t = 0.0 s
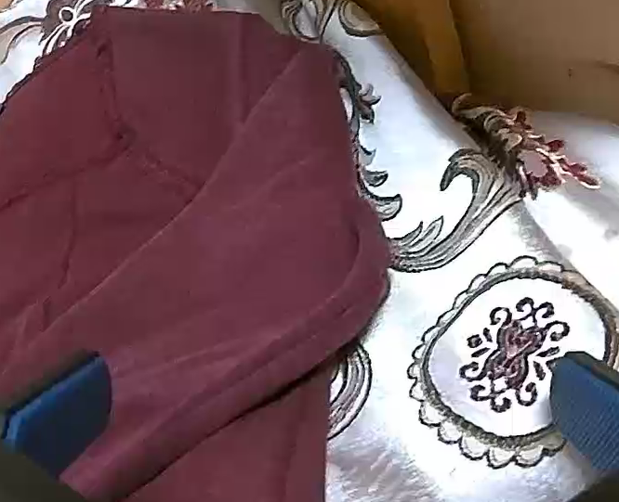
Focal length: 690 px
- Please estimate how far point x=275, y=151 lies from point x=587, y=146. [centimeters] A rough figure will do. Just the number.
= 13
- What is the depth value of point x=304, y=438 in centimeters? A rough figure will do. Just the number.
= 20
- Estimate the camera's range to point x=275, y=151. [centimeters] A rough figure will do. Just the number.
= 30
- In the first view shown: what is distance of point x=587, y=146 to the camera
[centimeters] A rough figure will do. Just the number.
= 27
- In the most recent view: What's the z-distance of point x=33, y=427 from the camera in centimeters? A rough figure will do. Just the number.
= 10
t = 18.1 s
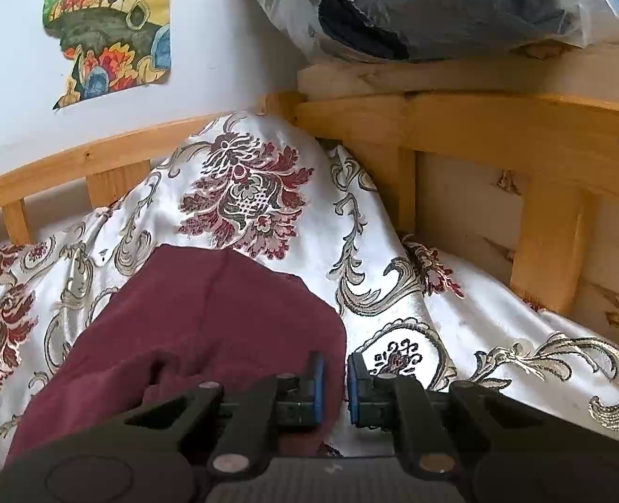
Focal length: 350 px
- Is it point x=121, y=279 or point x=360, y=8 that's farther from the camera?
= point x=121, y=279
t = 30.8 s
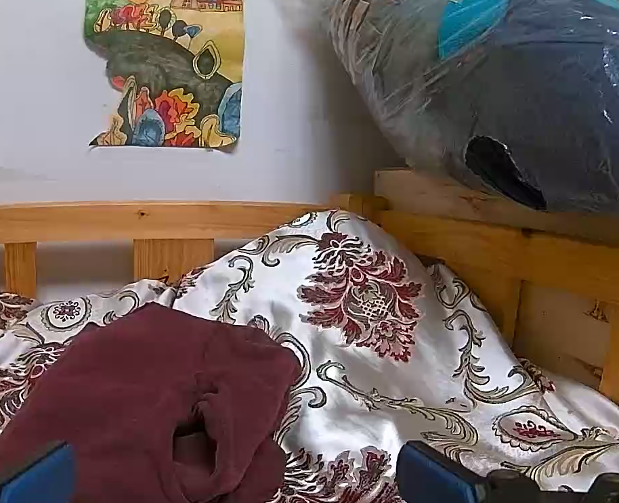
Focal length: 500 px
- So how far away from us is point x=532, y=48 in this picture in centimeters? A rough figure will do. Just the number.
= 42
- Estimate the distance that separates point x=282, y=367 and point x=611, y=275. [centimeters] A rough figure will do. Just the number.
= 32
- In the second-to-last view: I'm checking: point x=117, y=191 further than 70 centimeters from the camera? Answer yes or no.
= no
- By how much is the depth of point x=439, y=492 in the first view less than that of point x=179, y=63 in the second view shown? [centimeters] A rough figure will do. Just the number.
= 39
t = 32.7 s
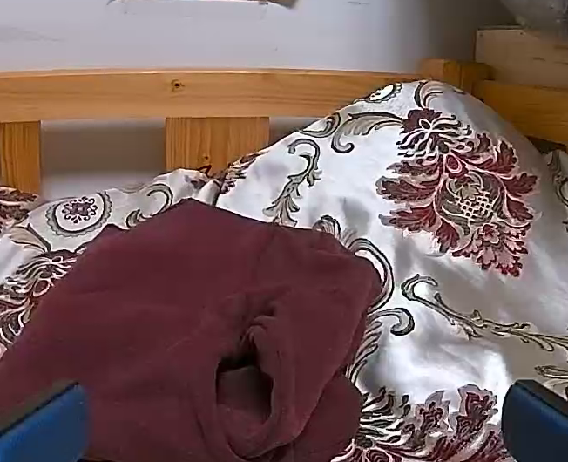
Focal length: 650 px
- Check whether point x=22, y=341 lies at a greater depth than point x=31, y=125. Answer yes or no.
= no
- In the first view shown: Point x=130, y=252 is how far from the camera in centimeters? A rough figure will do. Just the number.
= 31
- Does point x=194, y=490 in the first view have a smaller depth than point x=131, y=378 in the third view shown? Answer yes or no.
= yes
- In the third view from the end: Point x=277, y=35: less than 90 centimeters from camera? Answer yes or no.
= yes
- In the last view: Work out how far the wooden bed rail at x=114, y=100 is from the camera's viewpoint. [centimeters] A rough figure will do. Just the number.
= 69
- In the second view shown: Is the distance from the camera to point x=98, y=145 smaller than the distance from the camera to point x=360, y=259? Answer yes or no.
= no
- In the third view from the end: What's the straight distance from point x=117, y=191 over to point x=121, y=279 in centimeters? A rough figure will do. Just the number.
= 26
